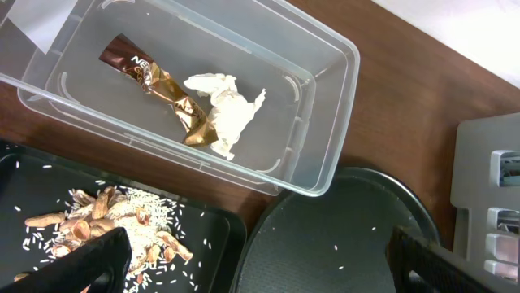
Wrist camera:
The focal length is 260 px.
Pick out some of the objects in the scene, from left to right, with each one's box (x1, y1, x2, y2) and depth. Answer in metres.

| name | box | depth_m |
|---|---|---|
| clear plastic container | [0, 0, 360, 196] | 0.386 |
| black rectangular tray | [0, 140, 246, 293] | 0.266 |
| white paper | [7, 0, 77, 54] | 0.246 |
| brown candy wrapper | [99, 34, 218, 146] | 0.274 |
| black round plate | [236, 168, 440, 293] | 0.378 |
| white paper | [373, 0, 520, 88] | 0.481 |

